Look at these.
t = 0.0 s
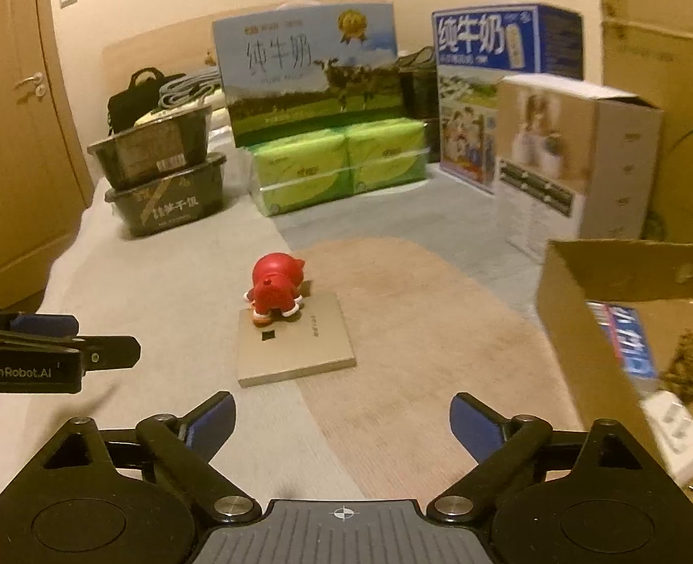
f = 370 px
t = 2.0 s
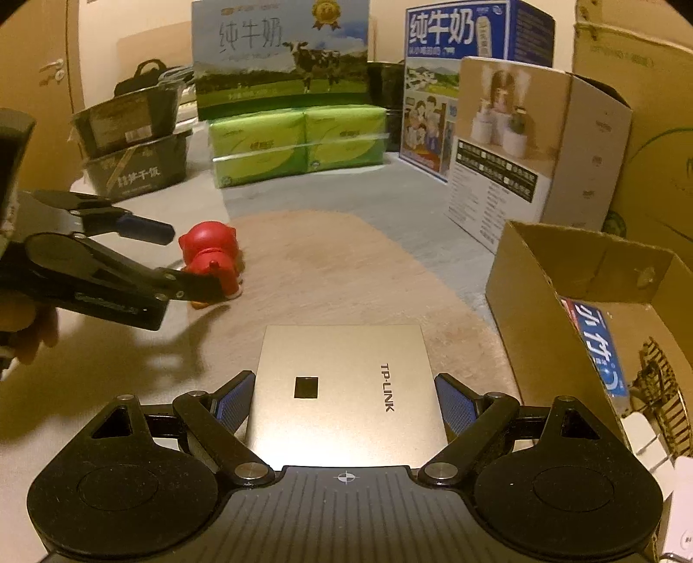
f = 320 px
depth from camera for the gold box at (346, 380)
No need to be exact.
about 133 millimetres
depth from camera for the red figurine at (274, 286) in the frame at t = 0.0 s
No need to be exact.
about 295 millimetres
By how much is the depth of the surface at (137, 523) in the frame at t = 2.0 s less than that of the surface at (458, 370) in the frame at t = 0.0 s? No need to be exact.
218 millimetres
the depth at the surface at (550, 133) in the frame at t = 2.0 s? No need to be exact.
about 180 millimetres
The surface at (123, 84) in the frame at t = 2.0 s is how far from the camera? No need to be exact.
about 934 millimetres
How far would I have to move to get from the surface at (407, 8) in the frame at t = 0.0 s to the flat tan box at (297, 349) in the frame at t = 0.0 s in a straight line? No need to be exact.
about 1803 millimetres
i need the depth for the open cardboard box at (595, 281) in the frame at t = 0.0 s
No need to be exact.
about 276 millimetres
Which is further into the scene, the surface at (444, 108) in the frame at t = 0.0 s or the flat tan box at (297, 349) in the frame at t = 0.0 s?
the surface at (444, 108) in the frame at t = 0.0 s
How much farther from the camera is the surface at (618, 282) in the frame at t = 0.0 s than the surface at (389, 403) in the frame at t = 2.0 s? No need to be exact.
148 millimetres
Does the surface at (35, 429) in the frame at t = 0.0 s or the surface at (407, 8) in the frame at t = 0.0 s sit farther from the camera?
the surface at (407, 8) in the frame at t = 0.0 s
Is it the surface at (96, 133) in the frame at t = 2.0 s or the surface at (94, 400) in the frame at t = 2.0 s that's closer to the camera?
the surface at (94, 400) in the frame at t = 2.0 s
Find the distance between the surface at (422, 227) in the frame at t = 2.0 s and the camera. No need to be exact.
about 315 millimetres
